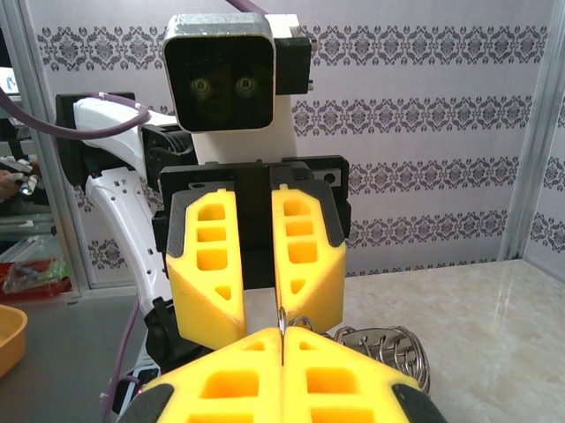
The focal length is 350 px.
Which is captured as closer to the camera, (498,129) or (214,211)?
(214,211)

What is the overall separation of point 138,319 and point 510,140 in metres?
0.884

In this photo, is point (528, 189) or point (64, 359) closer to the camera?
point (64, 359)

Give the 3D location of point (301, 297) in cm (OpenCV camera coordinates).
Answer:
(0.6, 2.6, 10.9)

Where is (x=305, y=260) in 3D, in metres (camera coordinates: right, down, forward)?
(0.008, 0.017, 0.128)

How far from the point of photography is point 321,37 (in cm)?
65.6

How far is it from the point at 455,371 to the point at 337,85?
543 mm

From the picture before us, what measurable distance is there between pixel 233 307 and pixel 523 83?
0.892 meters

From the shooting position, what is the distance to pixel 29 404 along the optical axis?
0.466 metres

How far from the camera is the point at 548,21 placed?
70.8 cm

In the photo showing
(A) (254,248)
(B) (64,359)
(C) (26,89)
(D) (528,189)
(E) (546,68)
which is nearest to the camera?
(A) (254,248)

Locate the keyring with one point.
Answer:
[381,348]

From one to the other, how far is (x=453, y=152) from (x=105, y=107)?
2.306 ft

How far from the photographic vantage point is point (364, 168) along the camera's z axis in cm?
76.3

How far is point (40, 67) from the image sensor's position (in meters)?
0.605

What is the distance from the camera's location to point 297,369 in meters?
0.069

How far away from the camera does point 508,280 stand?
0.735 meters

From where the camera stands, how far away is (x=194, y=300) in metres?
0.114
